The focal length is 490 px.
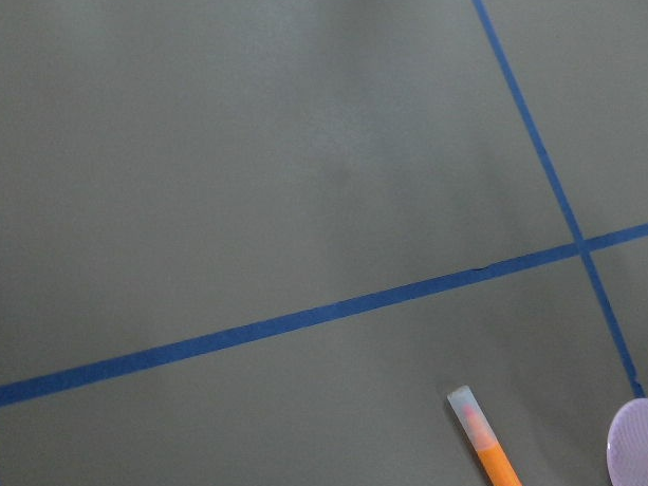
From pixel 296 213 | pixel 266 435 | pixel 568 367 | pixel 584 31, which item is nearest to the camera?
pixel 266 435

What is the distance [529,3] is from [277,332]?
1.221ft

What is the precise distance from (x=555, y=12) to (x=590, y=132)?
12.2 cm

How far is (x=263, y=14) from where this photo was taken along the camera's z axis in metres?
0.351

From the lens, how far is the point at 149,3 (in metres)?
0.326

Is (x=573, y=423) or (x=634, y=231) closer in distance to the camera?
(x=573, y=423)

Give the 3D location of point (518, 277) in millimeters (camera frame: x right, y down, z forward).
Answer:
(140, 25, 354)

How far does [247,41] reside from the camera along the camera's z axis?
0.341m

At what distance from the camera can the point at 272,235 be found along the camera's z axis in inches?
12.11

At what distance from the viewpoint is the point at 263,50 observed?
34.3 cm

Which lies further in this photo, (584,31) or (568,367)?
(584,31)

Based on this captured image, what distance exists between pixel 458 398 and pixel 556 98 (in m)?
0.270

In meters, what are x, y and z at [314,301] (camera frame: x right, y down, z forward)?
(-0.006, 0.036, 0.304)

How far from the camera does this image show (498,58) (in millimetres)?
408

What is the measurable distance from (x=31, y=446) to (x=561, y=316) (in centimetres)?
34.0

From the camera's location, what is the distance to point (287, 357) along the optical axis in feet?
0.951

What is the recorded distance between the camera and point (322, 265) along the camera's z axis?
1.024 ft

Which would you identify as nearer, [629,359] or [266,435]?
[266,435]

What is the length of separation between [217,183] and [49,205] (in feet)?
0.308

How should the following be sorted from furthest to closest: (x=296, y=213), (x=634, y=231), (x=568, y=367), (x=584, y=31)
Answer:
(x=584, y=31), (x=634, y=231), (x=568, y=367), (x=296, y=213)

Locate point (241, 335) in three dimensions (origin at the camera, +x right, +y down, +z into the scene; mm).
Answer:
(-48, 54, 285)

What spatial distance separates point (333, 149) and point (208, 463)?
20.9 centimetres

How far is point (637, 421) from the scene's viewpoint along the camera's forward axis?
0.329 metres
